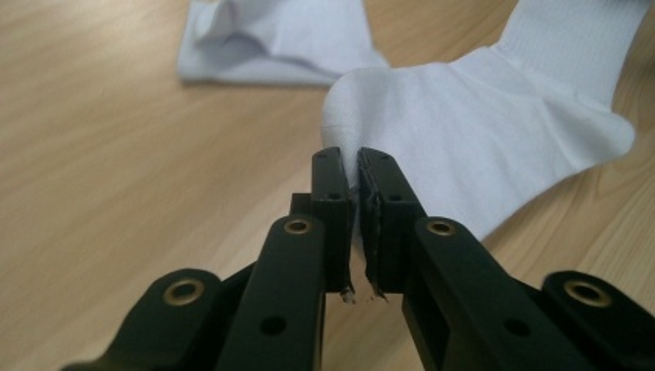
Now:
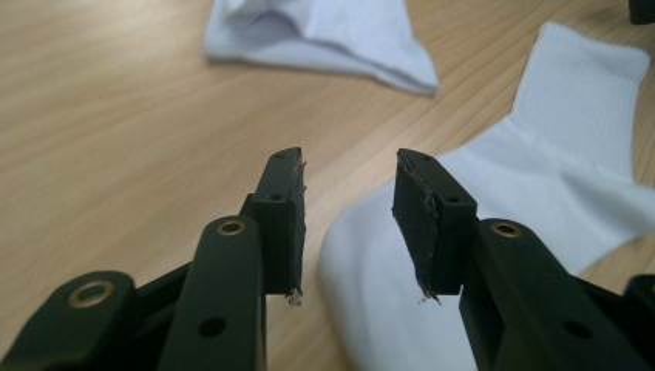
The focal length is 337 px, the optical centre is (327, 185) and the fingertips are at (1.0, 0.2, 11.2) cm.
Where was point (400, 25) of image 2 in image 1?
[361, 36]
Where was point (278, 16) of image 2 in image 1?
[244, 37]
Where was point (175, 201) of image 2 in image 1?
[155, 218]
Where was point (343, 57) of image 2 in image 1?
[308, 72]
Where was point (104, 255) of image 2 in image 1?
[96, 269]
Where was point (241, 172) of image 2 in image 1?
[216, 187]
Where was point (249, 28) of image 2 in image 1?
[218, 50]
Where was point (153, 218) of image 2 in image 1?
[136, 234]
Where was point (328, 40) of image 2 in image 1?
[292, 57]
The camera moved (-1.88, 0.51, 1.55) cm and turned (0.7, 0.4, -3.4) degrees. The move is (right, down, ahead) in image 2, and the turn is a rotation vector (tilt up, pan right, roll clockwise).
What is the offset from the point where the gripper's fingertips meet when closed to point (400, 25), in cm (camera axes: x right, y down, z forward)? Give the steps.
Match in image 1: (361, 36)
Lens distortion: small
With the camera's turn undone = (361, 36) rotated by (-0.7, -0.4, 3.4) degrees = (367, 43)
Disparity in x = 367 − 400 = -33 px
Pixels from centre = 367 − 327 = 40 px
Depth = (focal length × move right − pixels from centre × move ahead) / disparity = (337 × (-1.88) − 40 × 1.55) / (-33) = (-633.56 − 62) / (-33) = -695.56 / (-33) = 21.1 cm
Right of the camera = (x − centre x) × depth / focal length = (400 − 327) × 21.1 / 337 = 4.6 cm
Down from the camera = (y − centre y) × depth / focal length = (25 − 185) × 21.1 / 337 = -10.0 cm
Offset = (right, down, depth) − fingertips = (4.6, -10.0, 21.1) − (1.0, 0.2, 11.2) = (3.6, -10.2, 9.9) cm
Between the fingers? no
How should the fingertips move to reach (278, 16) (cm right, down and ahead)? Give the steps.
Match in image 1: (244, 37)
Lens distortion: small
With the camera's turn undone = (244, 37) rotated by (-0.7, -0.4, 3.4) degrees = (251, 37)
Disparity in x = 251 − 278 = -27 px
Pixels from centre = 251 − 327 = -76 px
Depth = (focal length × move right − pixels from centre × move ahead) / disparity = (337 × (-1.88) − (-76) × 1.55) / (-27) = (-633.56 − (-117.8)) / (-27) = -515.76 / (-27) = 19.1 cm
Right of the camera = (x − centre x) × depth / focal length = (278 − 327) × 19.1 / 337 = -2.8 cm
Down from the camera = (y − centre y) × depth / focal length = (16 − 185) × 19.1 / 337 = -9.6 cm
Offset = (right, down, depth) − fingertips = (-2.8, -9.6, 19.1) − (1.0, 0.2, 11.2) = (-3.8, -9.8, 7.9) cm
Between the fingers? no
